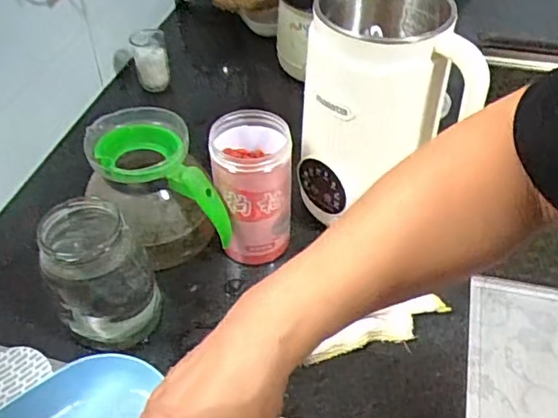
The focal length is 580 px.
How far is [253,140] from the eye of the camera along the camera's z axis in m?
0.634

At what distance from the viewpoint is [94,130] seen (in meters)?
0.600

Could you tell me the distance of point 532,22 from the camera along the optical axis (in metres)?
1.373

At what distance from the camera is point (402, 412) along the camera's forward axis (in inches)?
21.02

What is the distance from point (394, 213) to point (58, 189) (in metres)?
0.591

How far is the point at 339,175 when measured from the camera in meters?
0.592

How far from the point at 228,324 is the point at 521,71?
35.42 inches

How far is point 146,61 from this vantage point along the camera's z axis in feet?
2.682

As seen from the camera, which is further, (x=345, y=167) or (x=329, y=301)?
(x=345, y=167)

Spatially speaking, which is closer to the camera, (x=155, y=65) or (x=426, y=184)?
(x=426, y=184)

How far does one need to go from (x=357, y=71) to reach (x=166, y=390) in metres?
0.324

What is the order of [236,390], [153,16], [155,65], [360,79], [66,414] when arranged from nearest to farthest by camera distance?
[236,390] < [66,414] < [360,79] < [155,65] < [153,16]

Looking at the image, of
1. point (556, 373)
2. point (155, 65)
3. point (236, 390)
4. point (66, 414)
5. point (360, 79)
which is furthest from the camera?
point (556, 373)

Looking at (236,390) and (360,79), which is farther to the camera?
(360,79)

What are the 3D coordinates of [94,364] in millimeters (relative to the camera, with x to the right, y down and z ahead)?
(-128, 108, 399)

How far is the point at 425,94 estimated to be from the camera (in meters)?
0.546

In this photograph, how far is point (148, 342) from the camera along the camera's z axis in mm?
581

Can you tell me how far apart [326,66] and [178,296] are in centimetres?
29.1

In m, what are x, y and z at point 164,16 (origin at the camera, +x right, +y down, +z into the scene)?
(-0.199, -0.336, 1.004)

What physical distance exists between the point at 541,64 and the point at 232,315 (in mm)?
911

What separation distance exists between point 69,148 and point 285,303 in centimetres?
57.2

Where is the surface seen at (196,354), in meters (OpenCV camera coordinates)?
(-0.048, 0.084, 0.333)

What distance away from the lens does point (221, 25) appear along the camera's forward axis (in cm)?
104.7
